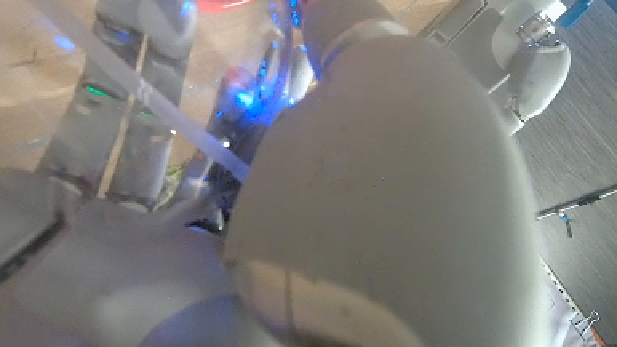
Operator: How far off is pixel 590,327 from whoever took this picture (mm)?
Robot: about 1103 millimetres
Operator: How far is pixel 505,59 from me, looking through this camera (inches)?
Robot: about 18.5 inches
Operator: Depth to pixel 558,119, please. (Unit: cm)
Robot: about 199.9 centimetres
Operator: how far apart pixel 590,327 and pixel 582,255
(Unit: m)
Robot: about 1.251 metres
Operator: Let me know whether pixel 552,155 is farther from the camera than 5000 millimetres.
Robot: no
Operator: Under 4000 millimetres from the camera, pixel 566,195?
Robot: yes
